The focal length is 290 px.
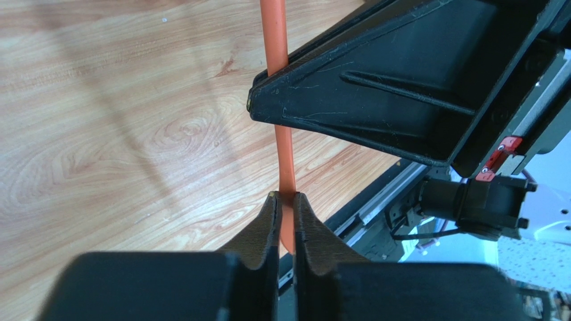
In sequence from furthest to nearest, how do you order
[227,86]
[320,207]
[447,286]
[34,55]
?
[320,207]
[227,86]
[34,55]
[447,286]

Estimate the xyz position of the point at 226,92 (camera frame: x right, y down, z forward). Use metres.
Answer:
(-0.056, -0.063, 0.259)

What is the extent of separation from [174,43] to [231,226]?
6.56 inches

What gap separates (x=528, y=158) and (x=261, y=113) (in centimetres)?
9.9

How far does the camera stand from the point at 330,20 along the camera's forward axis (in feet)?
1.071

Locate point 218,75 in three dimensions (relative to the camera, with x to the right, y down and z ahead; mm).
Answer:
(-62, -77, 253)

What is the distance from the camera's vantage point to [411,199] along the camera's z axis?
0.461 metres

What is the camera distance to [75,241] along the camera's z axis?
0.200m

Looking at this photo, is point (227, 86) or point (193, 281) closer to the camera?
point (193, 281)

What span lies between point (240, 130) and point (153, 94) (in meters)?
0.080

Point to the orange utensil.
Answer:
[287, 157]

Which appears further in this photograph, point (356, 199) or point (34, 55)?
point (356, 199)

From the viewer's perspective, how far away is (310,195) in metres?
0.338

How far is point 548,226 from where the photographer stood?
33.3 centimetres

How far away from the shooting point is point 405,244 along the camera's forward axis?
0.477 metres

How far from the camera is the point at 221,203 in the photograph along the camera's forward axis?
26.7 cm

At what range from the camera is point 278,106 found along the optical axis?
0.352 ft

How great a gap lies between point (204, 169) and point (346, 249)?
0.653 feet
